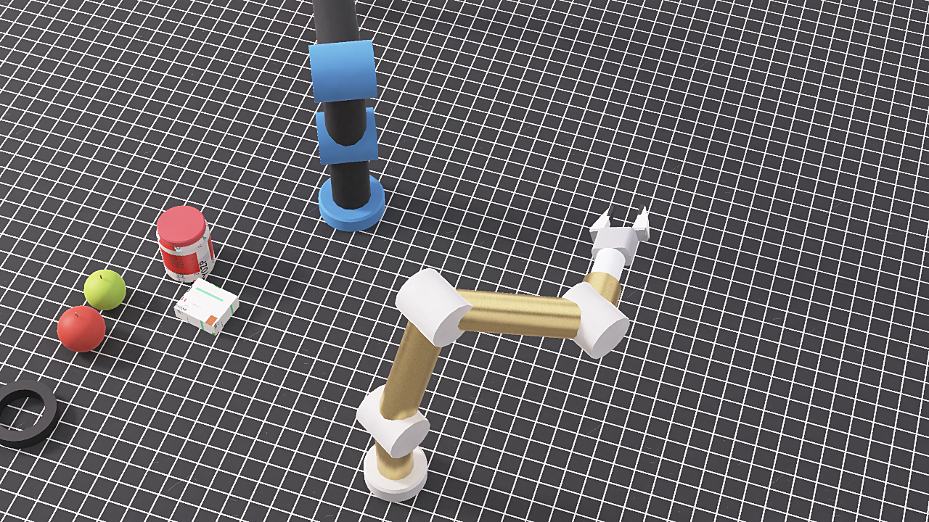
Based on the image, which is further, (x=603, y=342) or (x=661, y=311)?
(x=661, y=311)

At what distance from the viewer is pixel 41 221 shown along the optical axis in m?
2.508

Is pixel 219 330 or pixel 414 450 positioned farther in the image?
pixel 219 330

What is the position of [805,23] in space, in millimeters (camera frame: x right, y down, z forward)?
(678, -473, 2836)

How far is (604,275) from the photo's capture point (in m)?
2.022

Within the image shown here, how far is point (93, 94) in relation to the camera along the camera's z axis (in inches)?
106.07

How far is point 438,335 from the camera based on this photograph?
1.912 m

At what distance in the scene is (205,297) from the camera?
93.63 inches

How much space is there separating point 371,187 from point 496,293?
625 millimetres

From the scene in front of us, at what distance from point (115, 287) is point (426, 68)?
0.760m

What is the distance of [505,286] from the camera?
243.6 centimetres

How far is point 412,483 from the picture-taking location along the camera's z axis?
2166 mm

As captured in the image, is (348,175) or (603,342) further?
(348,175)

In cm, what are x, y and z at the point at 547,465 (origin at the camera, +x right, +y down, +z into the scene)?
(13.0, 32.0, 222.7)

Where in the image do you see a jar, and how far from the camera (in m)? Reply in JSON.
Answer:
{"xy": [185, 243], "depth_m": 2.348}

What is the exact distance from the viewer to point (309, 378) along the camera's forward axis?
2.318 metres

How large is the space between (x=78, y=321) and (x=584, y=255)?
0.857 m

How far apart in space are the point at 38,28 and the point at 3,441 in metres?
0.946
